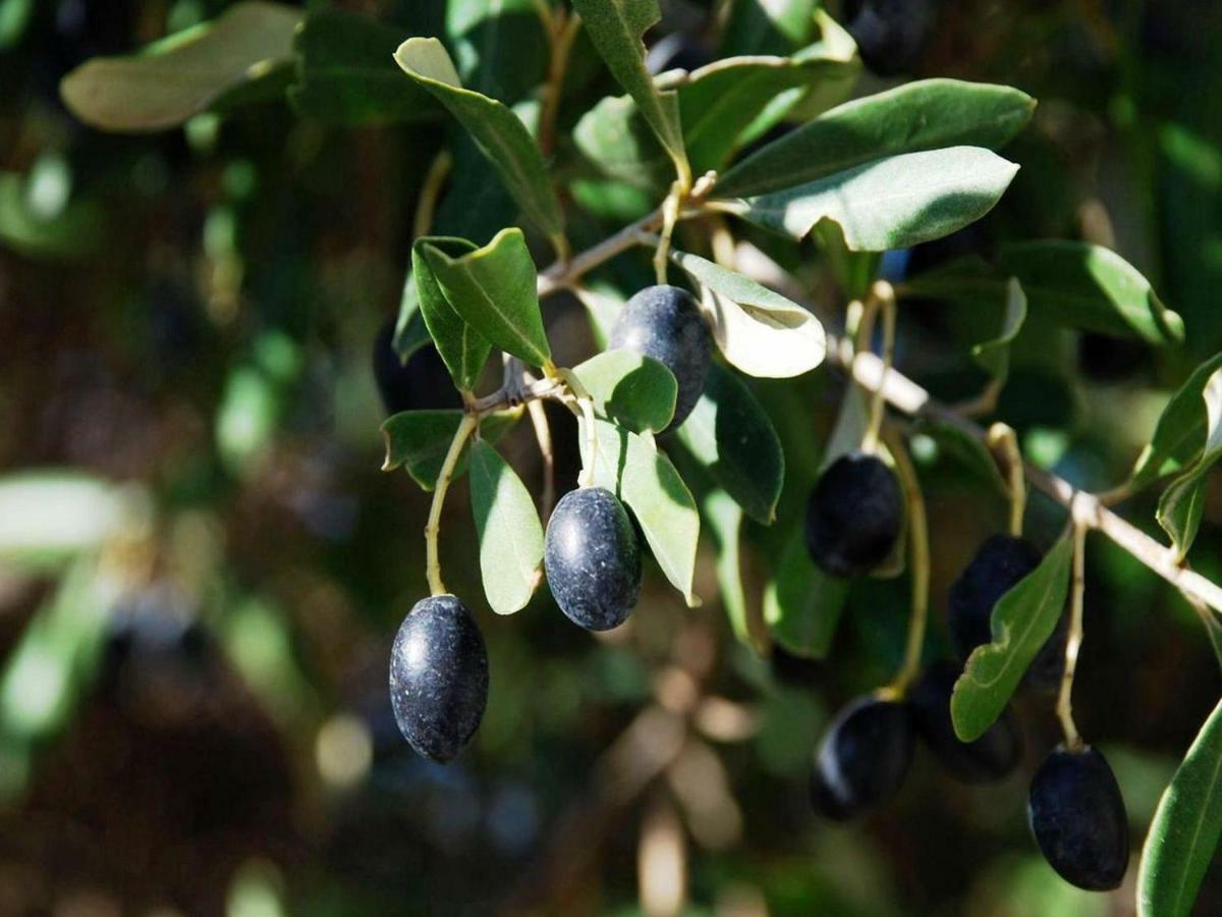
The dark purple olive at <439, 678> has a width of 1.1 cm.
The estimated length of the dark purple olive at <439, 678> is 1.9 cm.
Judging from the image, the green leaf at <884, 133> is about 4.1 cm long.
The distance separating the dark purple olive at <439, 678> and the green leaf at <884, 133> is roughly 9.2 cm.
